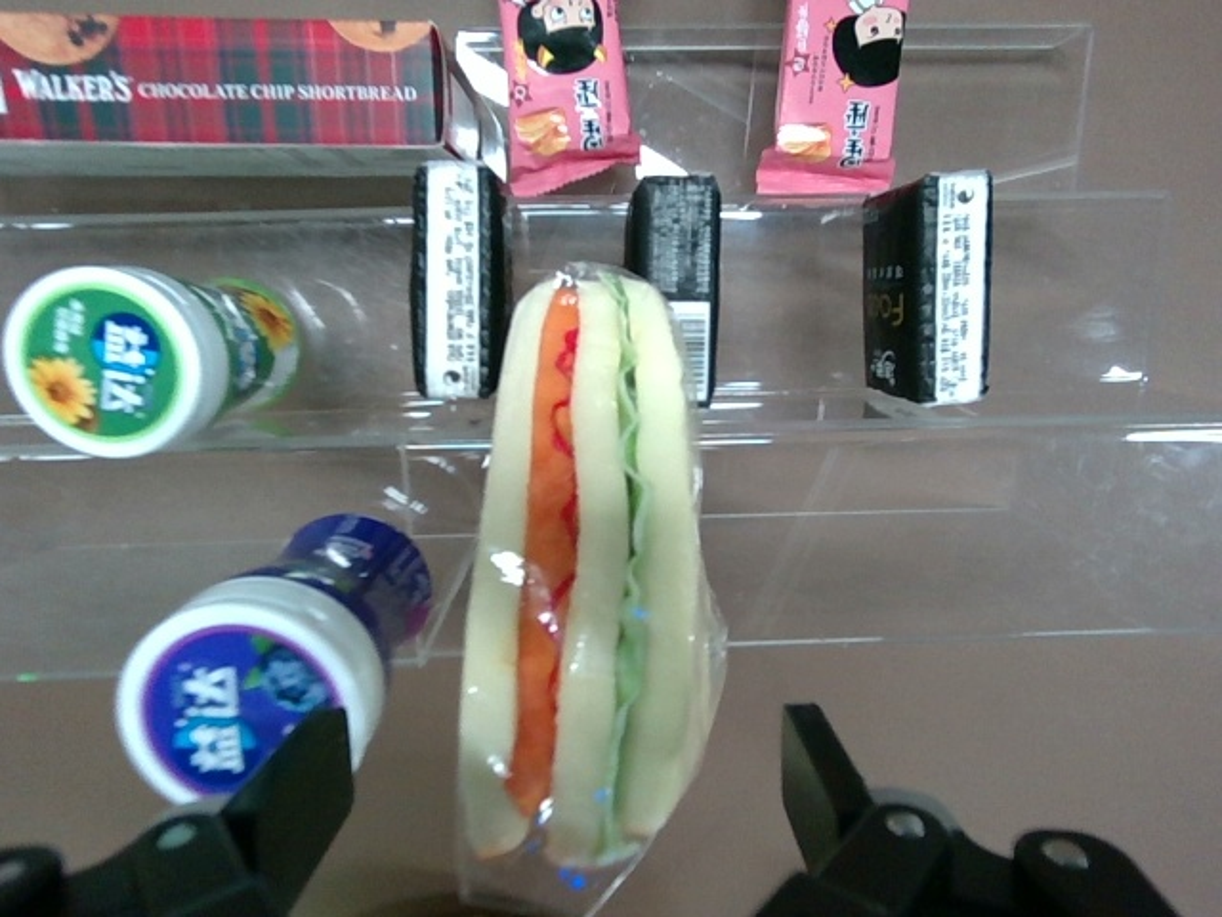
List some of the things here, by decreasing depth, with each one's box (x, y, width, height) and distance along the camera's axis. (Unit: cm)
clear acrylic display stand: [0, 27, 1222, 651]; 39.0 cm
pink snack packet: [756, 0, 153, 195]; 29.8 cm
pink snack packet: [498, 0, 142, 197]; 29.1 cm
red plaid cookie box: [0, 13, 496, 161]; 24.6 cm
small black box: [863, 170, 130, 235]; 23.5 cm
small black box: [411, 162, 99, 237]; 23.3 cm
small black box: [624, 176, 98, 231]; 23.2 cm
wrapped hot dog sandwich: [460, 266, 266, 647]; 16.1 cm

